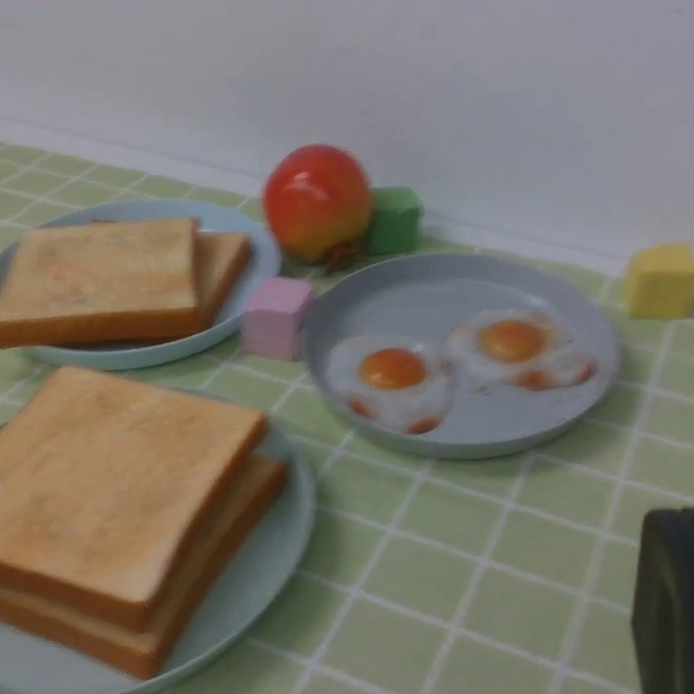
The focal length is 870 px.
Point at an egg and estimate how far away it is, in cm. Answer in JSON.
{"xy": [387, 372], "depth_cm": 50.2}
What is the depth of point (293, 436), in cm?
47.5
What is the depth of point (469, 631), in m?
0.379
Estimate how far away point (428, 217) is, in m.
0.673
